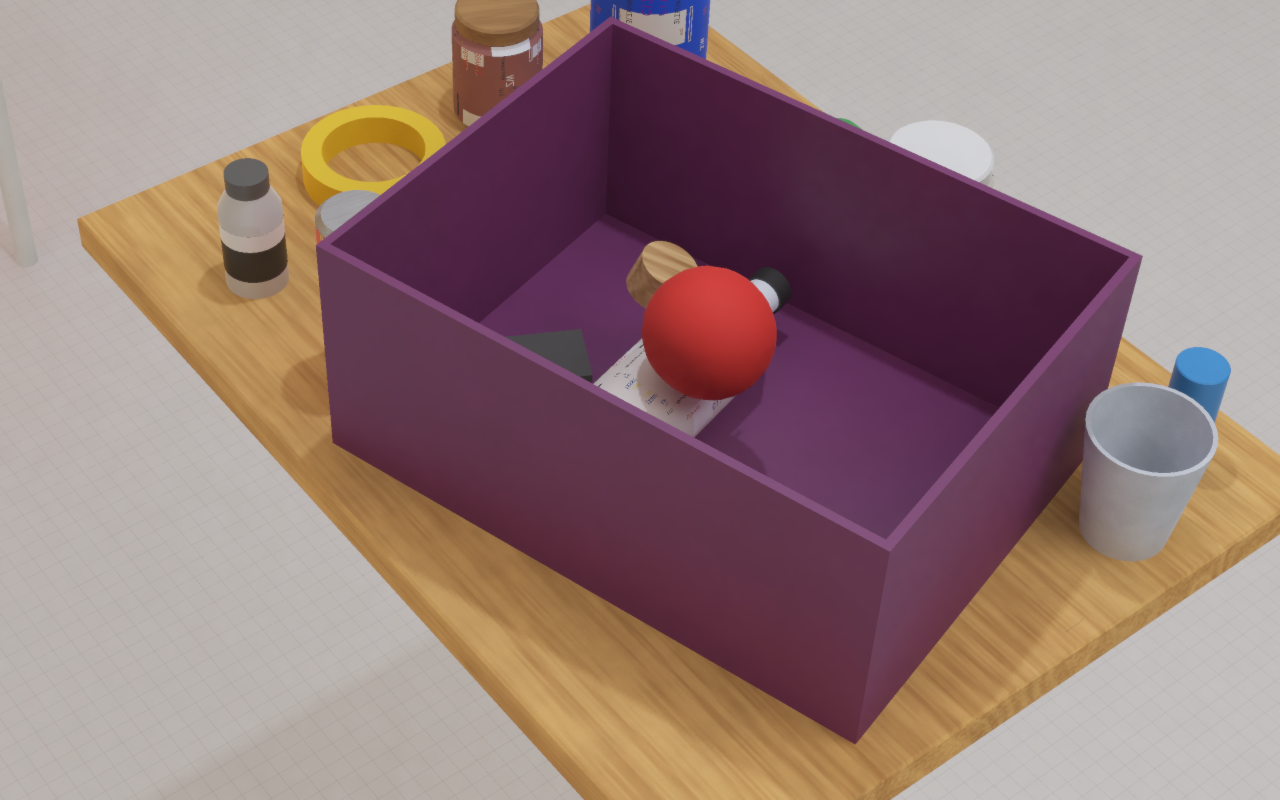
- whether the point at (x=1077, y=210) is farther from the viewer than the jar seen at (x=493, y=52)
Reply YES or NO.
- YES
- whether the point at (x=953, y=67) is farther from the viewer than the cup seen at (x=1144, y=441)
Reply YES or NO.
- YES
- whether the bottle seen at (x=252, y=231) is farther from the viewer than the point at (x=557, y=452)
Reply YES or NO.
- YES
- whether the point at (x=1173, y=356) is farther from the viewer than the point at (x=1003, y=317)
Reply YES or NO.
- YES
